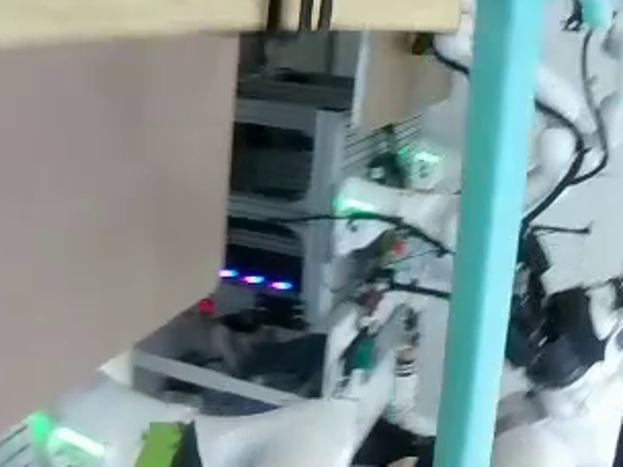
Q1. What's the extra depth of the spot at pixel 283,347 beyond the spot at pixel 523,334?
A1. About 205cm.

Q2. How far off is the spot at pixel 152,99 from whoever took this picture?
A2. About 84cm.

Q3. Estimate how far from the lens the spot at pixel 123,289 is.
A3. About 86cm.

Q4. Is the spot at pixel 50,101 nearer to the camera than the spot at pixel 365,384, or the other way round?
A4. The spot at pixel 50,101.

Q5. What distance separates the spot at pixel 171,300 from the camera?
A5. About 97cm.

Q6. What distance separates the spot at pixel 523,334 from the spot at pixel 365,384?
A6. About 177cm.

